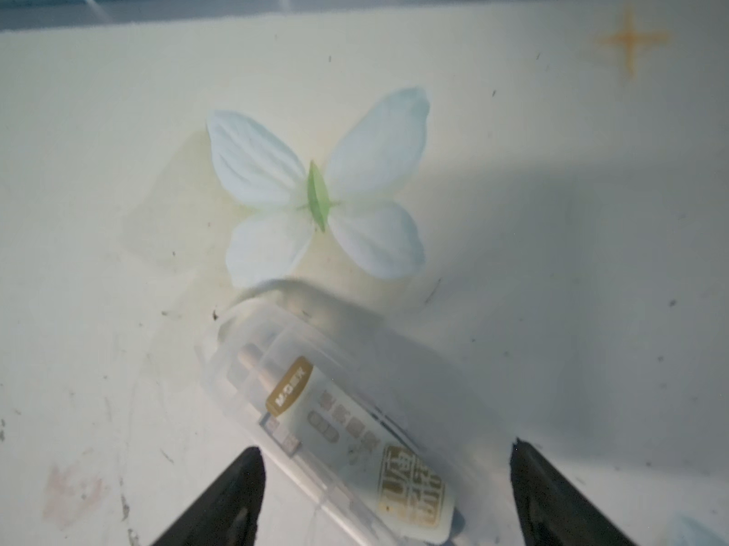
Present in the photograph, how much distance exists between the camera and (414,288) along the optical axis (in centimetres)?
13.1

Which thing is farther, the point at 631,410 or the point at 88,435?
the point at 88,435

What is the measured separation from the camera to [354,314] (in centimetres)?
13.3

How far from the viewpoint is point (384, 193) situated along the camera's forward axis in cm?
14.0

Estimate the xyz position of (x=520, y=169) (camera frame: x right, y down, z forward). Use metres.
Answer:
(0.068, -0.042, 0.132)

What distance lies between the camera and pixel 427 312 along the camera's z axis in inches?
5.05

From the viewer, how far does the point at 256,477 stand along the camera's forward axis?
8.9 centimetres

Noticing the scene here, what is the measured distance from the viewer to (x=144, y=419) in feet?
0.463

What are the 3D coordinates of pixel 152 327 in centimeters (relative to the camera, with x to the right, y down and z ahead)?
(-9.8, 2.4, 14.8)

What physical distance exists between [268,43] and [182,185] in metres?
0.080

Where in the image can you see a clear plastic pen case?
(340, 415)

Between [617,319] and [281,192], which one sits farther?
[281,192]

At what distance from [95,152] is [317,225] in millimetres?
126

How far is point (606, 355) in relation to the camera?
0.115 m

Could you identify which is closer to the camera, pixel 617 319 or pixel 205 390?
pixel 617 319

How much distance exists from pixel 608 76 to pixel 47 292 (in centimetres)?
27.9

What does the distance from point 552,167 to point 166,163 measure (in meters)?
0.182

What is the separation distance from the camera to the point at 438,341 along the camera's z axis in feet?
0.412
